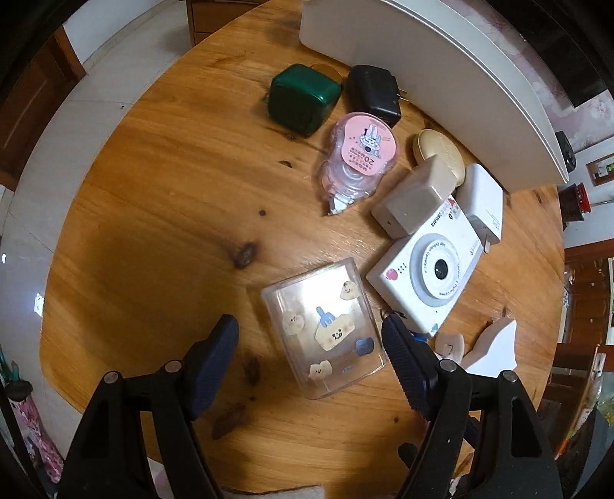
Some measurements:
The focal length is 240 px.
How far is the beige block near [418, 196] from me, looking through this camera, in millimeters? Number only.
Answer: 129
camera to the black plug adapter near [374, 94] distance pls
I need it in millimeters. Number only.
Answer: 146
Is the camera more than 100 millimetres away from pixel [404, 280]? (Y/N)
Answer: Y.
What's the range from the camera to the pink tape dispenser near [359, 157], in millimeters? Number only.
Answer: 136
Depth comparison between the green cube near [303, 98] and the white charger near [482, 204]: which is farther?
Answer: white charger
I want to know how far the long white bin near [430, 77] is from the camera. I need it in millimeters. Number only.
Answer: 136
